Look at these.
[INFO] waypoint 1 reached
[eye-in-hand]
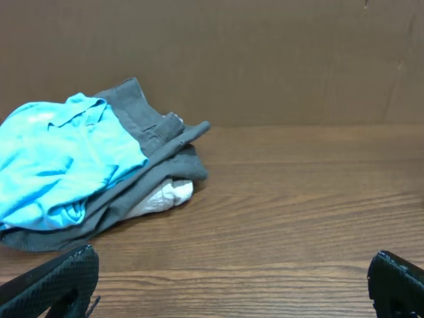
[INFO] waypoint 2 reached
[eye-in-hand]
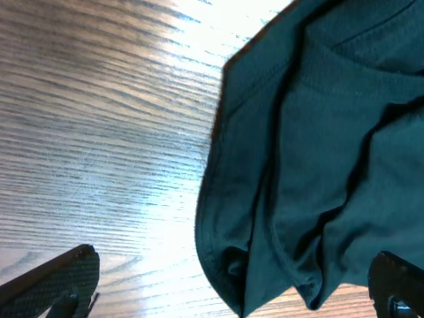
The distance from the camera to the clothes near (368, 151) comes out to 171 mm.
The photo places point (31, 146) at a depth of 151 mm.
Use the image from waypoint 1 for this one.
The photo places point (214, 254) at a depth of 314 mm.
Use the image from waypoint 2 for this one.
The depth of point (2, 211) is 166 mm.
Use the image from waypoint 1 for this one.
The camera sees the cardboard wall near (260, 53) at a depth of 536 mm.
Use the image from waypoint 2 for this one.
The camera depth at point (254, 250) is 190 mm.
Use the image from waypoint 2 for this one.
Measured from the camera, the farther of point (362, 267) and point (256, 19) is point (362, 267).
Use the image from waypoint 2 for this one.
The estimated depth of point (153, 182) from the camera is 171 mm.
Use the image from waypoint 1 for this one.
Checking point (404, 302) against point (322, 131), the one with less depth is point (404, 302).
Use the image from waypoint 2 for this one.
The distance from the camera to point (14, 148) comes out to 151 mm.
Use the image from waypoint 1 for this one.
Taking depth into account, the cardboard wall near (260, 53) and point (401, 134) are 332 mm apart.
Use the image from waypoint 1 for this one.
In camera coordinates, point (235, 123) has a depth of 617 mm.
